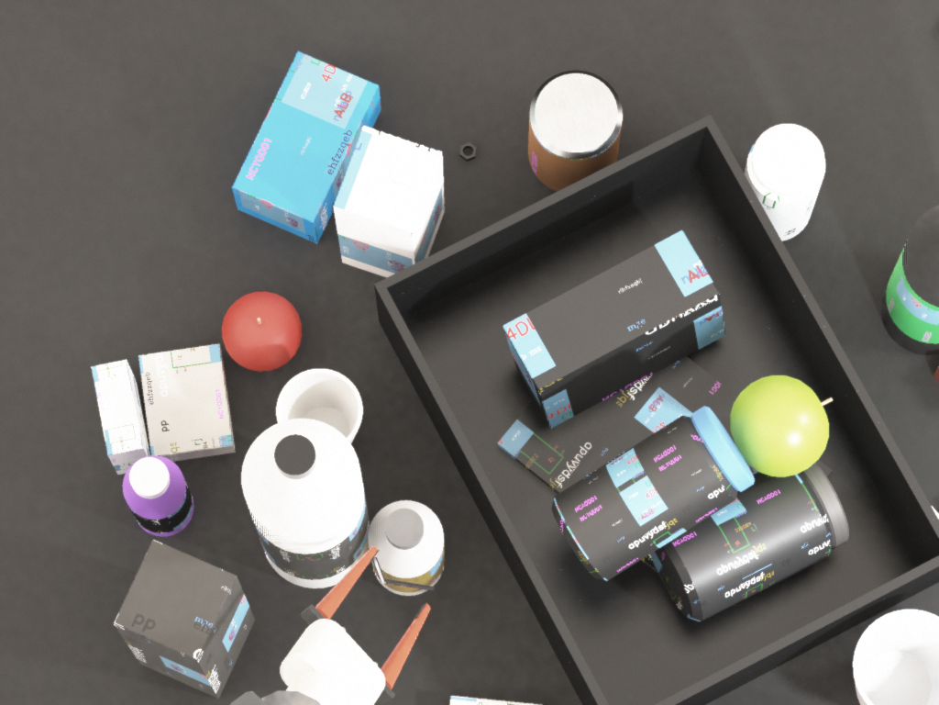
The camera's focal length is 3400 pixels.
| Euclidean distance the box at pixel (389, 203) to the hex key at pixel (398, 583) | 1 foot |
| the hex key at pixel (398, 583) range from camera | 8 feet |
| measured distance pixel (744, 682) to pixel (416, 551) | 1 foot |
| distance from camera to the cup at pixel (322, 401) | 9 feet |
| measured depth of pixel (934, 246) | 8 feet |
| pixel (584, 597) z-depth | 9 feet |
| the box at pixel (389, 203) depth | 9 feet |
